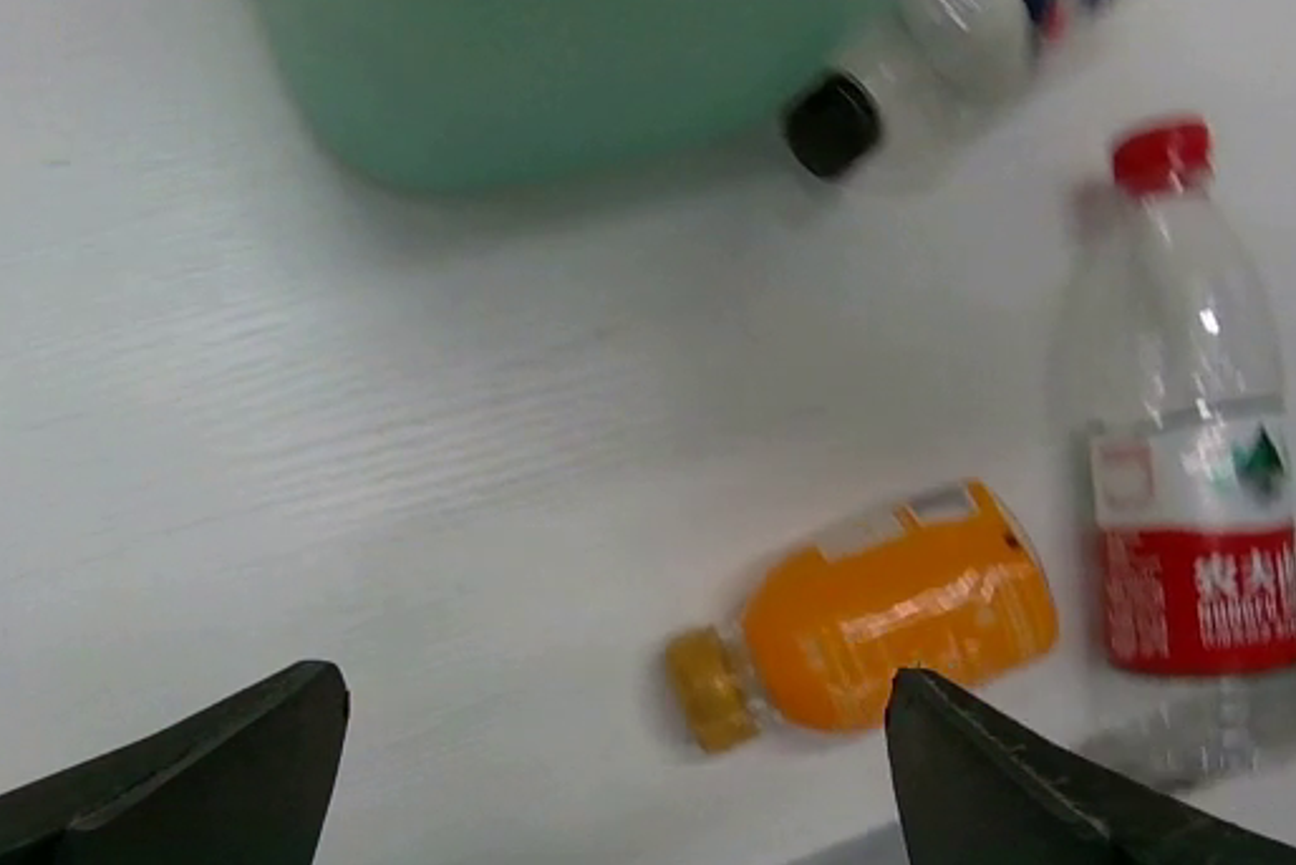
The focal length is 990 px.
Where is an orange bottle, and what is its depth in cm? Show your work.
Pixel: (931, 581)
Endpoints: (679, 700), (1033, 553)
Apparent size = √((1033 − 679)² + (700 − 553)²) = 383 px
Actual size ≈ 11.6 cm
Distance from the camera = focal length × actual size ÷ apparent size = 990 × 11.6 ÷ 383 = 30.0 cm
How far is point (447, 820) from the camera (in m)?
0.329
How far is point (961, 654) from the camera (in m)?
0.295
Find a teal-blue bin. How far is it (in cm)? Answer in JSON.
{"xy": [455, 76], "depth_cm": 22.6}
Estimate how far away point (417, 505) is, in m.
0.322
